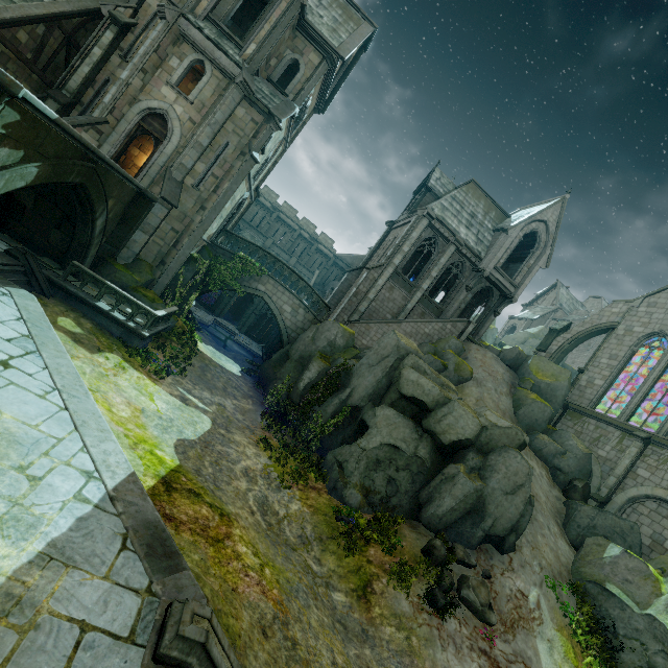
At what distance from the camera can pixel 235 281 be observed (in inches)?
858

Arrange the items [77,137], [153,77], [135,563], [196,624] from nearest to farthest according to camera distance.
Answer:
[196,624] → [135,563] → [77,137] → [153,77]

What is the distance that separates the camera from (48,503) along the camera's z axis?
16.7ft

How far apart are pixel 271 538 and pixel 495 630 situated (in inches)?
308

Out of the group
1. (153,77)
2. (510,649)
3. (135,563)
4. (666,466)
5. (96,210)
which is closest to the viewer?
(135,563)

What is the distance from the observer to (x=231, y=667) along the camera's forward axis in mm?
4867

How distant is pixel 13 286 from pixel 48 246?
17.0 feet

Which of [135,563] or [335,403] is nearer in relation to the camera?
[135,563]

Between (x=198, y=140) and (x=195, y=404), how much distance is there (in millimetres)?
13146

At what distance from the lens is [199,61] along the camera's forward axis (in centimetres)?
1680

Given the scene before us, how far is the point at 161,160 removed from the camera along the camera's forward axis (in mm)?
17000

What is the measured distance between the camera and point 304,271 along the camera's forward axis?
136 feet

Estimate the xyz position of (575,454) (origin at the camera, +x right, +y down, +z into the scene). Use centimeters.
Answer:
(1473, 735, 2036)

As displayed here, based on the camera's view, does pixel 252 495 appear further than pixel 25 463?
Yes

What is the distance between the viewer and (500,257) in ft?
92.8

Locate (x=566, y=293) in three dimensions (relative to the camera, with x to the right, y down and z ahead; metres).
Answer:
(43.13, -7.46, 62.03)

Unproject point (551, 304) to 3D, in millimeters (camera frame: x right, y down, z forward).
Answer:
(39827, -5444, 61125)

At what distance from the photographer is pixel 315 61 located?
19.5m

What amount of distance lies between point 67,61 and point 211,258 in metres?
11.8

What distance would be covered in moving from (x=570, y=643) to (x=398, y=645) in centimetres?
693

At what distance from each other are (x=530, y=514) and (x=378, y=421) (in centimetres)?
716

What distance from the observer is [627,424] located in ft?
66.7

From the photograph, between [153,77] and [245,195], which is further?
[245,195]
